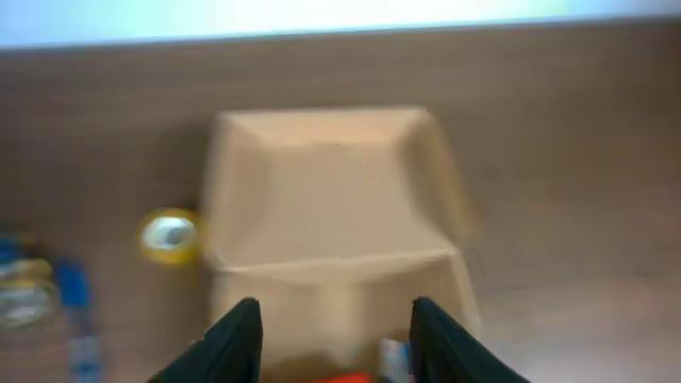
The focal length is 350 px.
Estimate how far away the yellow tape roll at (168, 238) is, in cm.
36.9
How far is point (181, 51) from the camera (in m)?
0.486
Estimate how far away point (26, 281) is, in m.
0.333
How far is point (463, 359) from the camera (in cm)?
6.2
